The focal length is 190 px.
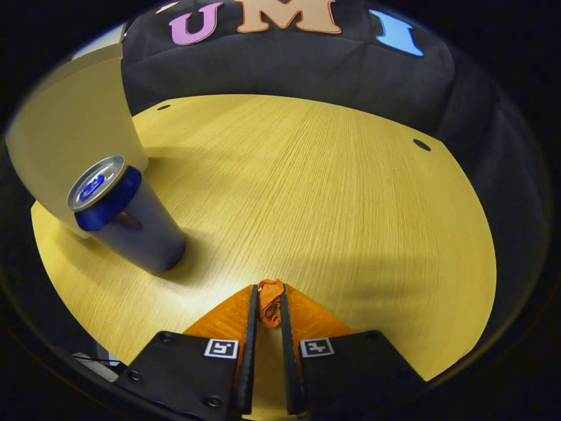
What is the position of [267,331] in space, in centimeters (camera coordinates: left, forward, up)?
(0.7, 11.1, -9.7)

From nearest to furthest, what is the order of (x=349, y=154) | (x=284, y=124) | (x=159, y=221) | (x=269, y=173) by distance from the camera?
(x=159, y=221) < (x=269, y=173) < (x=349, y=154) < (x=284, y=124)

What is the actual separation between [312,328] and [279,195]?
6.14 inches

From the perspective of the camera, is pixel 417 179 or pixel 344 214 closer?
pixel 344 214

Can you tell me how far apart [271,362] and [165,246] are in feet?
0.42

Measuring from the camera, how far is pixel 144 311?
11.1cm

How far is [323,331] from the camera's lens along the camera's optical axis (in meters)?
0.08

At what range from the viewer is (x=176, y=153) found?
0.27 m

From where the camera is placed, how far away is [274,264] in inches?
6.05

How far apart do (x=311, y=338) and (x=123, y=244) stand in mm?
127

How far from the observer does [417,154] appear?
1.082 ft

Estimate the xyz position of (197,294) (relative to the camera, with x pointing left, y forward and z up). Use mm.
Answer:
(66, 130, -76)

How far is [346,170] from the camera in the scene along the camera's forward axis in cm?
25.0

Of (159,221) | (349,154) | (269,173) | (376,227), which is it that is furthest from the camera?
(349,154)

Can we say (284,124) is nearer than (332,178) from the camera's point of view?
No

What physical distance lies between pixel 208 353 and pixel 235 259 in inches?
4.19

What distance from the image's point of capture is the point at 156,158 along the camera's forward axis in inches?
10.36

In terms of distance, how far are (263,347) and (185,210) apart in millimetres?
169

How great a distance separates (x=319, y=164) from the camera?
25.4 centimetres

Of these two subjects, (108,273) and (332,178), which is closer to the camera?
(108,273)

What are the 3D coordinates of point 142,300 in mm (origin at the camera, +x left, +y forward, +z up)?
(121, 117, -87)

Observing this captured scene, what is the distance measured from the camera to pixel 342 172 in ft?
0.80

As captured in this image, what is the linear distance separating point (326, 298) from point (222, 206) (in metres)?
0.14
